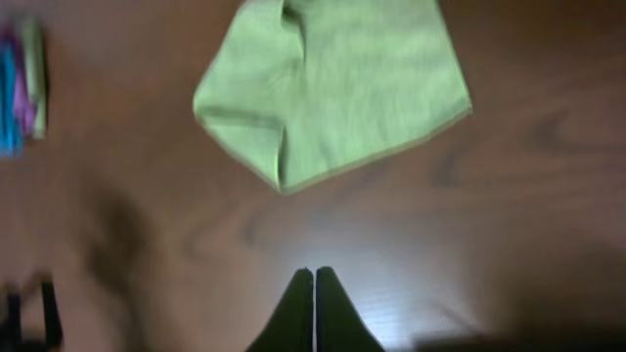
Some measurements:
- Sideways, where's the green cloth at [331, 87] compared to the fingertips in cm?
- Right 2.1 cm.
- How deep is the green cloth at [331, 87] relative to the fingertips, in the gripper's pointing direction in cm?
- 29.1 cm.
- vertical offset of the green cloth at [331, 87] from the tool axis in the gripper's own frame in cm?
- Up 1.3 cm.
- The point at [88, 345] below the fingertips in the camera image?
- Yes.
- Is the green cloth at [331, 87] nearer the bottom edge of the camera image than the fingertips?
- No.
